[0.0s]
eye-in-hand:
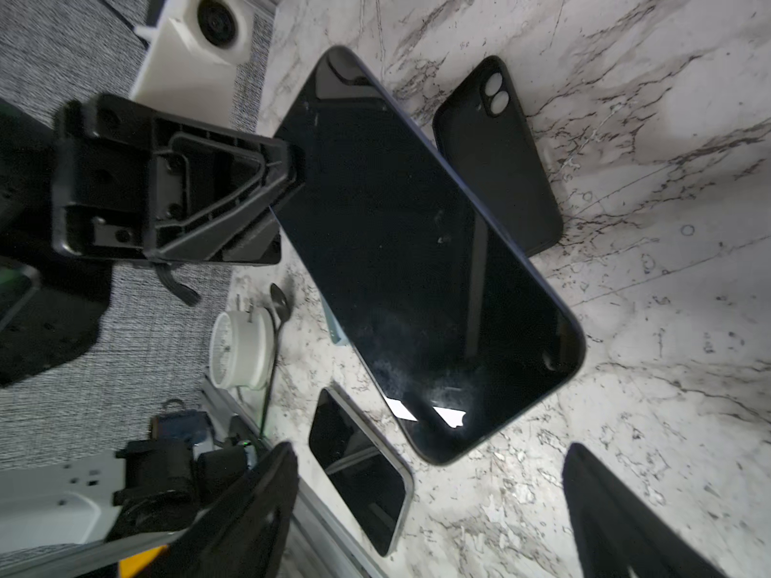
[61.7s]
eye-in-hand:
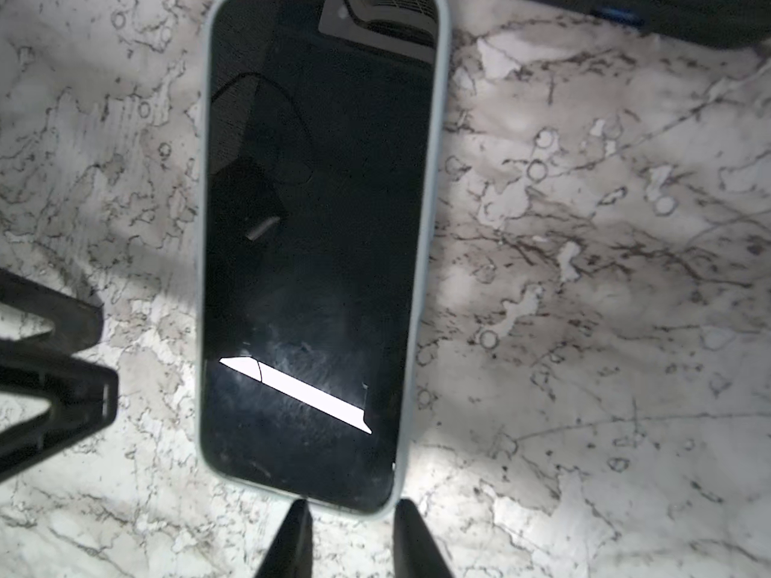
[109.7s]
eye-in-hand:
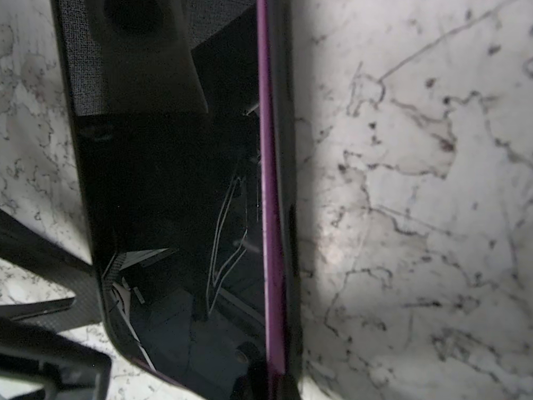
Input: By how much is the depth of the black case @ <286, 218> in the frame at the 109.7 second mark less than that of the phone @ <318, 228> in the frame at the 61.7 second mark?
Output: 3.5 centimetres
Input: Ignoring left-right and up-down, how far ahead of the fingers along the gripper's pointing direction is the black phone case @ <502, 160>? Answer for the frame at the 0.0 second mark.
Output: 18.8 centimetres
